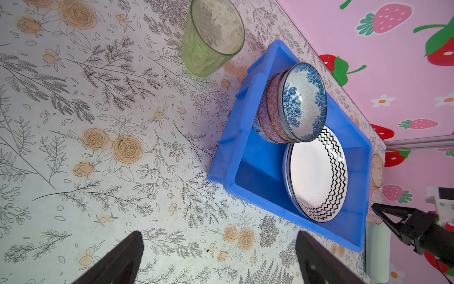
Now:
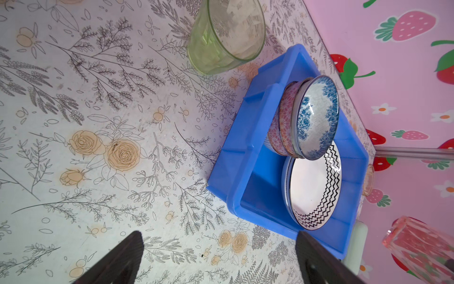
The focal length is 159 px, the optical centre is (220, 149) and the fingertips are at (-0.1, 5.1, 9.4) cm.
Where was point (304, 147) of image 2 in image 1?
[298, 133]
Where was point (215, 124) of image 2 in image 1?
[211, 121]
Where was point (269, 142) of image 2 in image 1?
[262, 131]
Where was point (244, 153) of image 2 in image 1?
[235, 137]
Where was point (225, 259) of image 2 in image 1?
[232, 256]
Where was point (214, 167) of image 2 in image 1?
[213, 161]
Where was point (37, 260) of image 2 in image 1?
[51, 246]
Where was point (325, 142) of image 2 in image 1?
[318, 126]
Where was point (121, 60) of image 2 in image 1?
[125, 69]
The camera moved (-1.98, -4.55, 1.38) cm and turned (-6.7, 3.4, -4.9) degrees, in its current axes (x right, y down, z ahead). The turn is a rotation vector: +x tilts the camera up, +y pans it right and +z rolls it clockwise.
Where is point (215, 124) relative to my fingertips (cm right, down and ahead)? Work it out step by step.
In image 1: (211, 121)
Lens distortion: small
Without the rotation = (211, 121) rotated by (6.7, -3.4, 4.9) degrees = (204, 100)
Parallax in y = 100 − 124 = -24 px
Pixels from centre = 100 − 149 = -49 px
Depth = (focal length × move down − pixels from centre × move ahead) ÷ parallax = (159 × (-4.55) − (-49) × 1.38) ÷ (-24) = (-723.45 − (-67.62)) ÷ (-24) = -655.83 ÷ (-24) = 27.3 cm
Right of the camera ≈ -0.9 cm
Down from the camera ≈ -4.0 cm
Offset = (right, down, depth) − fingertips = (-0.9, -4.0, 27.3) − (-0.1, 5.1, 9.4) = (-0.8, -9.1, 17.9) cm
Is that point where the fingertips would close? no
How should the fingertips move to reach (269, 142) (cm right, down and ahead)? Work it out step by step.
In image 1: (262, 131)
Lens distortion: small
Without the rotation = (262, 131) rotated by (6.7, -3.4, 4.9) degrees = (255, 116)
Parallax in y = 116 − 142 = -26 px
Pixels from centre = 116 − 149 = -33 px
Depth = (focal length × move down − pixels from centre × move ahead) ÷ parallax = (159 × (-4.55) − (-33) × 1.38) ÷ (-26) = (-723.45 − (-45.54)) ÷ (-26) = -677.91 ÷ (-26) = 26.1 cm
Right of the camera ≈ 8.1 cm
Down from the camera ≈ -1.0 cm
Offset = (right, down, depth) − fingertips = (8.1, -1.0, 26.1) − (-0.1, 5.1, 9.4) = (8.2, -6.1, 16.7) cm
Is that point where the fingertips would close? no
